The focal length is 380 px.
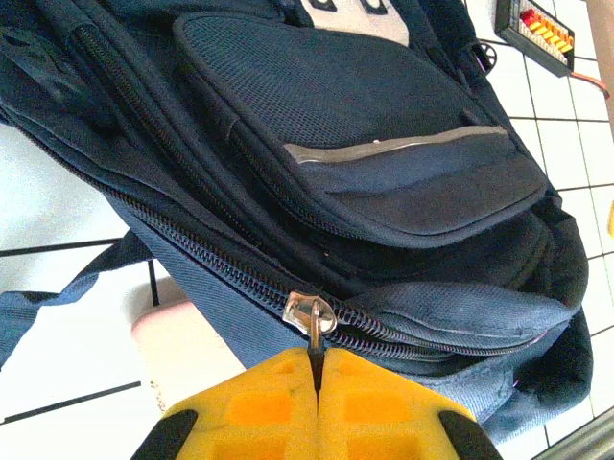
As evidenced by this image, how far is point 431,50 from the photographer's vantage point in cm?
31.0

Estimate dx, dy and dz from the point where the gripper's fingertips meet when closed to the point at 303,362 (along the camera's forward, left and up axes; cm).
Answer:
(-1.2, 0.2, 0.6)

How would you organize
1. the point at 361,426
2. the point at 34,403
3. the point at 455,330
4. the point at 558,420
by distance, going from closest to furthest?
the point at 361,426
the point at 455,330
the point at 34,403
the point at 558,420

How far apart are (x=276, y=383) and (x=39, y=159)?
256 millimetres

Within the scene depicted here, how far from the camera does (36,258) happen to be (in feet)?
0.792

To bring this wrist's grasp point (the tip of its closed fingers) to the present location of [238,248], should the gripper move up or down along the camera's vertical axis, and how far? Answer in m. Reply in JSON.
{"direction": "up", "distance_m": 0.029}

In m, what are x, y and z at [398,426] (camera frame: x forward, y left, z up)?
(0.060, -0.015, -0.031)

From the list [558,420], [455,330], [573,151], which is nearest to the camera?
[455,330]

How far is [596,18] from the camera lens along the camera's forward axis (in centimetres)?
61.9

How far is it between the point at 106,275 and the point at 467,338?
231 mm

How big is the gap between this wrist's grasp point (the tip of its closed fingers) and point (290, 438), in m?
0.037

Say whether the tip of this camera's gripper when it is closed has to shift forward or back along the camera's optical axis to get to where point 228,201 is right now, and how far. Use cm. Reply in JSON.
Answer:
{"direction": "forward", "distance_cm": 3.7}

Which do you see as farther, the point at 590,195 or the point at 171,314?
the point at 590,195

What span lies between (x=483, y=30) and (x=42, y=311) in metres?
0.554

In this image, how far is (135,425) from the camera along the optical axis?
255mm

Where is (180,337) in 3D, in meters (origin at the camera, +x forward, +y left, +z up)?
(0.249, 0.082, -0.070)

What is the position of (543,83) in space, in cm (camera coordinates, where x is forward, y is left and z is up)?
(52.5, -33.3, 20.8)

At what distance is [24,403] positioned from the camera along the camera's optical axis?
0.756 feet

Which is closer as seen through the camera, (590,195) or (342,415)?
(342,415)

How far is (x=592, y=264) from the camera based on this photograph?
1.729 ft

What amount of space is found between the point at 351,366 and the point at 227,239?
0.058 m

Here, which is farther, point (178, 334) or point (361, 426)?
point (178, 334)

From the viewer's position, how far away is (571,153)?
53.7cm

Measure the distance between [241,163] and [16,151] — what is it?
19.7 cm

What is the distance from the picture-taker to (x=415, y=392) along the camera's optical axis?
0.070 meters

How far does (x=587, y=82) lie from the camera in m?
0.580

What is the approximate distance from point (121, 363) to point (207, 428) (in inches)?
9.15
